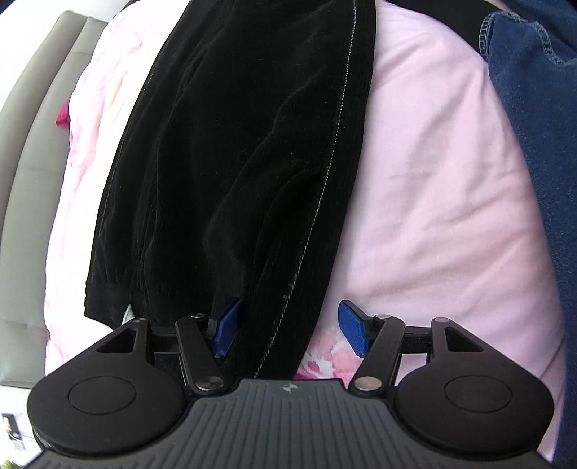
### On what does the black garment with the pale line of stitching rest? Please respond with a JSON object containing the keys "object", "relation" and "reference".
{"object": "black garment", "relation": "on", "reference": "pink bedding"}

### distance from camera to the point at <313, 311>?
Approximately 16.8 cm

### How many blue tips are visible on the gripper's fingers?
Two blue tips

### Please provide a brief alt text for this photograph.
A robotic gripper is positioned over a bed on which dark clothing lies.

